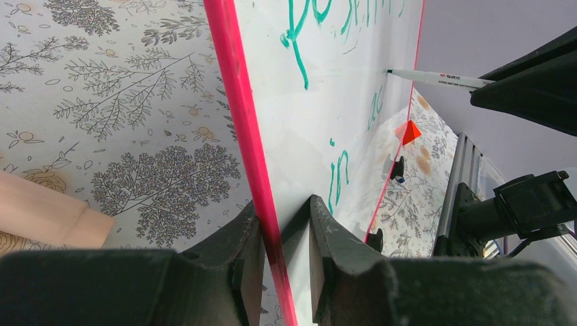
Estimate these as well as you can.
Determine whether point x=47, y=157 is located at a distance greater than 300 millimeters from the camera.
No.
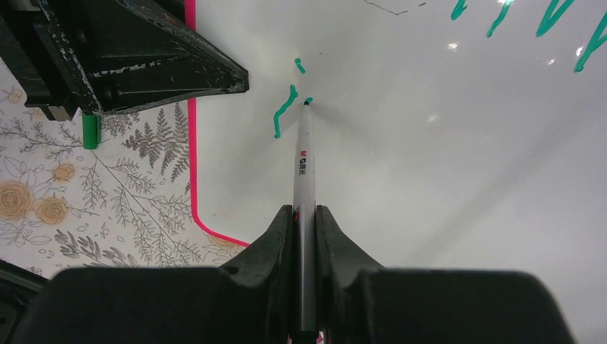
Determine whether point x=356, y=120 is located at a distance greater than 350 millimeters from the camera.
No.
